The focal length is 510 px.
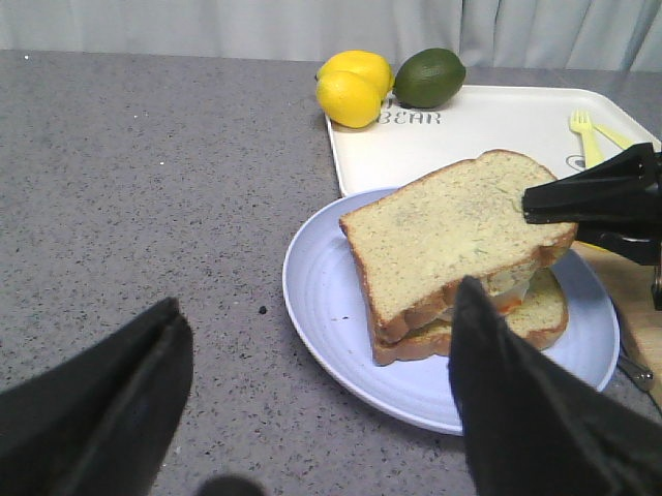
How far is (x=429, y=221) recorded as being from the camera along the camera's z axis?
340 mm

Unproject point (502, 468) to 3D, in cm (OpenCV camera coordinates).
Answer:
(3.0, 4.2, 8.9)

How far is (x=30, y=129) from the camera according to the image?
1.720 ft

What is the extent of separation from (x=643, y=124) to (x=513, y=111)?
0.549ft

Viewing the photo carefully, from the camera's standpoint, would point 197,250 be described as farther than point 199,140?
No

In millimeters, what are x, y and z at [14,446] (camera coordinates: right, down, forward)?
(-38, 26, 60)

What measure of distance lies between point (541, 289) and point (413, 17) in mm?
485

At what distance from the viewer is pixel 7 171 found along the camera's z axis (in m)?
0.465

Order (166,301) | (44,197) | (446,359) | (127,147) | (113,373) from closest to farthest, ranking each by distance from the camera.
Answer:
(113,373)
(166,301)
(446,359)
(44,197)
(127,147)

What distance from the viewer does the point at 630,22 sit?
0.756 metres

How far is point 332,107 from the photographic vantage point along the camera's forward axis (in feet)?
1.784

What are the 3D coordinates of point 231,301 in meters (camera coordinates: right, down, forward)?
(-0.072, 0.054, 0.363)

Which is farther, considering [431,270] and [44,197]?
[44,197]

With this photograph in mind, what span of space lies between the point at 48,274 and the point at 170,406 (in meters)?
0.322

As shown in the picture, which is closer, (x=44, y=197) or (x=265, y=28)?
(x=44, y=197)

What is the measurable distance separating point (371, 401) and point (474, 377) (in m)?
0.184

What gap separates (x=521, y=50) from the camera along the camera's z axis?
2.485 ft

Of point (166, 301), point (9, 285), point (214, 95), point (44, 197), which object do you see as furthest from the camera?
point (214, 95)

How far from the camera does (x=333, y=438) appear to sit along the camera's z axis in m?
0.289

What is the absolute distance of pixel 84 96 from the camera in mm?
590

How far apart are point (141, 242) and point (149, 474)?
0.335 m

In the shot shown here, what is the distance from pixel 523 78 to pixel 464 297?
0.714 metres

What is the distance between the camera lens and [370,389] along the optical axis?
30.6 centimetres
